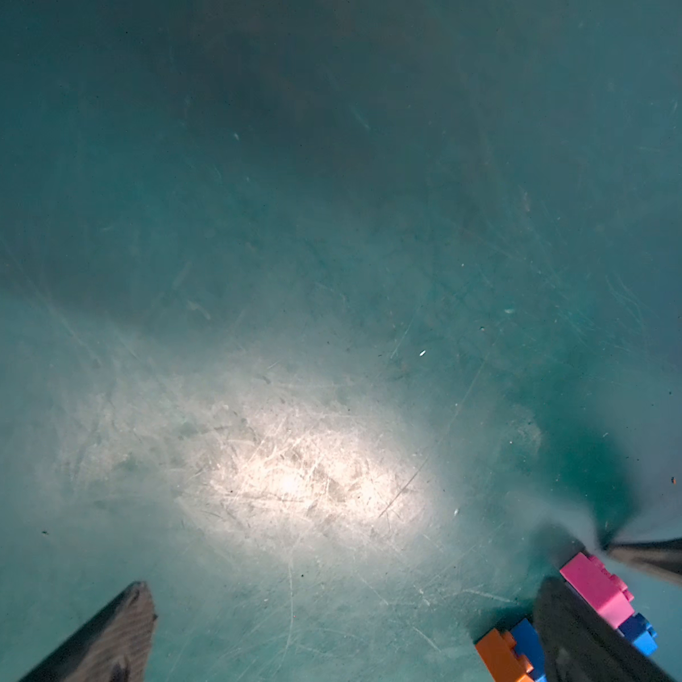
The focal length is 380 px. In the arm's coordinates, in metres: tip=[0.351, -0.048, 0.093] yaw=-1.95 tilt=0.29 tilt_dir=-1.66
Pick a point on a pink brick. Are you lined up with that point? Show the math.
Pink brick: at (598, 586)
Spot straight below the gripper: (294, 412)
Gap right in the picture ≈ 0.186 m
Gap up in the picture ≈ -0.137 m
Picture right, in the arm's axes = (cos(yaw), sin(yaw)) = (cos(-1.95), sin(-1.95)) = (-0.370, -0.929)
Picture up, in the arm's axes = (-sin(yaw), cos(yaw)) = (0.929, -0.370)
Move = gap right × picture right + gap up × picture up = 0.186 × (-0.370, -0.929) + (-0.137) × (0.929, -0.370) = (-0.196, -0.122) m
New position = tip + move = (0.351, -0.048) + (-0.196, -0.122) = (0.155, -0.170) m
Length of the move = √((-0.196)² + (-0.122)²) = 0.231 m
Lined up (within 0.02 m)? 0.231 ≥ 0.02, so no
